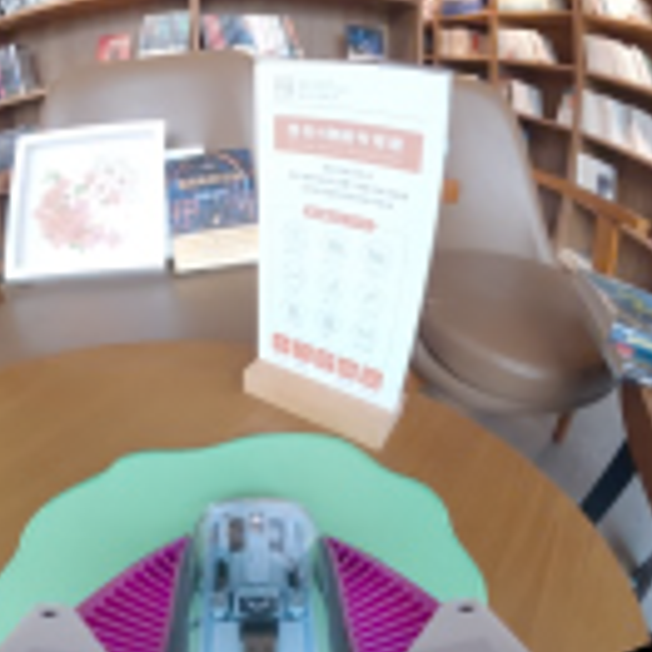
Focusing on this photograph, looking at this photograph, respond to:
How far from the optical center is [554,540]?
0.707 ft

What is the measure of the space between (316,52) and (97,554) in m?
2.029

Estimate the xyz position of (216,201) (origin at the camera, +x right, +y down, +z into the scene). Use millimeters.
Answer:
(-182, -219, 719)

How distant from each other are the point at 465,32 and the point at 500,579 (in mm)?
3703

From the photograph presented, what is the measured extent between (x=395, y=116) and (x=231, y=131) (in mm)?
671

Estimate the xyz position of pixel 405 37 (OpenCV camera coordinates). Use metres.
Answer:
(0.402, -1.280, 1.581)

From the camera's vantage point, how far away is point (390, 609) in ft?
0.321

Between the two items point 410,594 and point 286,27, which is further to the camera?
point 286,27

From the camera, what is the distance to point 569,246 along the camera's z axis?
2.371 metres

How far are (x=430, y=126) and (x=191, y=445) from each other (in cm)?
22.4

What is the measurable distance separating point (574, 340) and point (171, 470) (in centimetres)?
65.3

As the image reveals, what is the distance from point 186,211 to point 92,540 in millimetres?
616

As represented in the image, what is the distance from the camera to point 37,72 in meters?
1.324

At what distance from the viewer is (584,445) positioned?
1.120 meters

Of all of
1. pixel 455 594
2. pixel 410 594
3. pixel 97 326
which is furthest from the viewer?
pixel 97 326

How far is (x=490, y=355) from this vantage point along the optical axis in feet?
1.905

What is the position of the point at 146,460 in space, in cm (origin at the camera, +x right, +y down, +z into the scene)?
(-10.6, 8.0, 23.7)

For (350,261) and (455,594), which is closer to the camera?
(455,594)

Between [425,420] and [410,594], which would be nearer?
[410,594]

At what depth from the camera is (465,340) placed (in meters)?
0.605

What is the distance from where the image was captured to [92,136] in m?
0.654

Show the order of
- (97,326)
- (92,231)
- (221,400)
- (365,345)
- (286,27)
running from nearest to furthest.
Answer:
(365,345) < (221,400) < (97,326) < (92,231) < (286,27)

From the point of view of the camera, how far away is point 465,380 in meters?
0.619
